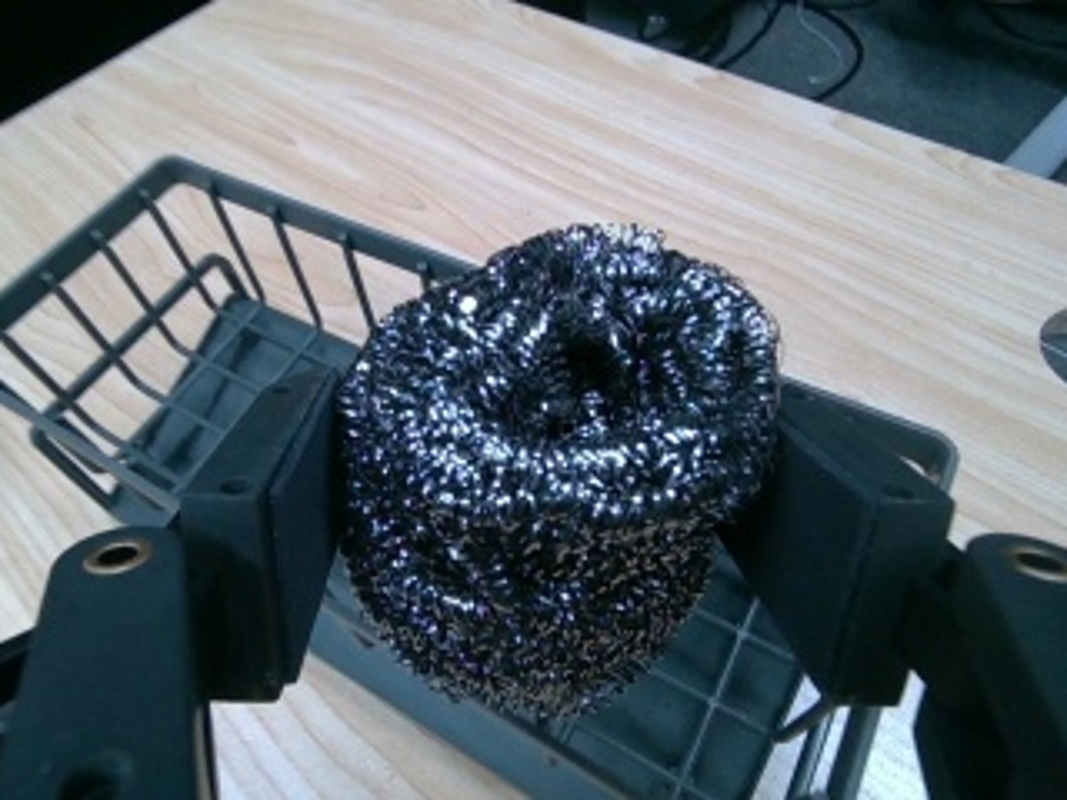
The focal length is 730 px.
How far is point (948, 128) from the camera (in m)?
1.259
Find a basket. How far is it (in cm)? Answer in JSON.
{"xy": [221, 308], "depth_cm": 26.3}
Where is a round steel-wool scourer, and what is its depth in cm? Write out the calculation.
Pixel: (558, 401)
Edge pixels: (421, 673), (659, 237)
Span in pixels = √((659 − 421)² + (673 − 237)²) = 497 px
Real span ≈ 6.1 cm
Distance = focal length × real span ÷ span in pixels = 730 × 6.1 ÷ 497 = 9.0 cm
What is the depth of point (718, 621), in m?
0.189
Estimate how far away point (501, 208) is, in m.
0.347
